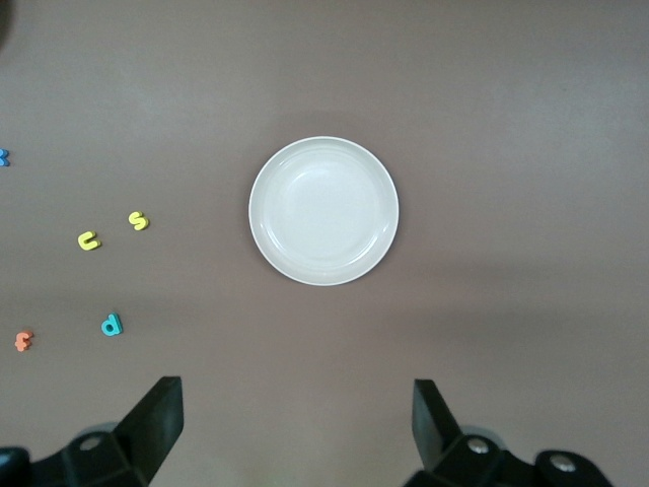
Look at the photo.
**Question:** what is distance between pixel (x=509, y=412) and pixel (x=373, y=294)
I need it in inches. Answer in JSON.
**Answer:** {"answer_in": 11.1}

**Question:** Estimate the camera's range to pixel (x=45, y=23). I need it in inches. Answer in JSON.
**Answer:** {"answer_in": 19.9}

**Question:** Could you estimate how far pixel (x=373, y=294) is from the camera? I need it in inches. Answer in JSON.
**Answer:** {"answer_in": 22.2}

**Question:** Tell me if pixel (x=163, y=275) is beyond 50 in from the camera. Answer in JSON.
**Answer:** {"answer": false}

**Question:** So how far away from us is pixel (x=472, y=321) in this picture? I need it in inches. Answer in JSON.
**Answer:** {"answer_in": 22.4}

